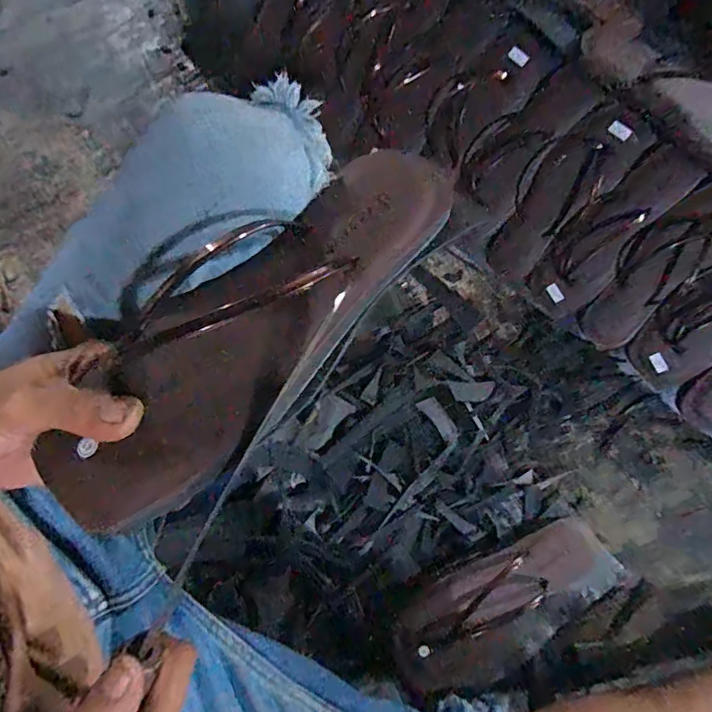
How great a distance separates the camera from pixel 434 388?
0.64m

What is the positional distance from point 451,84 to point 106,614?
2.296 ft

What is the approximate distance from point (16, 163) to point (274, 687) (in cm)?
80.7

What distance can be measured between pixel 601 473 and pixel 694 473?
0.11m

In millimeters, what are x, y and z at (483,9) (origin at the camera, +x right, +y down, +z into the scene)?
(157, -428, 601)

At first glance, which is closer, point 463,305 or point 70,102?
point 463,305

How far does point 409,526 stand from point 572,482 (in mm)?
214

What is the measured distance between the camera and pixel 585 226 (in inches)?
24.95

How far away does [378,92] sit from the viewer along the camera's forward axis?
67.3 cm

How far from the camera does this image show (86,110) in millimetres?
782

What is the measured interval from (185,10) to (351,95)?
0.38 metres

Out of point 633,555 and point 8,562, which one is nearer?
point 8,562

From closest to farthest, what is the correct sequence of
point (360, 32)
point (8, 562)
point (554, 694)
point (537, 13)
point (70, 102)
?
point (8, 562) → point (554, 694) → point (537, 13) → point (360, 32) → point (70, 102)

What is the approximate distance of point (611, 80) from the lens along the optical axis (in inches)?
22.97

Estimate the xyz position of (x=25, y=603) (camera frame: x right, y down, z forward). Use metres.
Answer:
(-0.226, 0.169, 0.332)

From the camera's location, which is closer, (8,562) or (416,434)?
(8,562)

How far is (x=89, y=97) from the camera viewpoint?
0.79m

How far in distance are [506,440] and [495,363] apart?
0.343 ft

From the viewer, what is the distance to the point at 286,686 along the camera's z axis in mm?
407

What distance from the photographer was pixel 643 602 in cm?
56.4

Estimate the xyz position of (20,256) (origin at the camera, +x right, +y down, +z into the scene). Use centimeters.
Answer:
(-48.4, -14.3, 70.3)

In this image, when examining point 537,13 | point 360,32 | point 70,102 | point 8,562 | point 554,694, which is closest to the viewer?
point 8,562

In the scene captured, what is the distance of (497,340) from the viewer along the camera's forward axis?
0.67 m
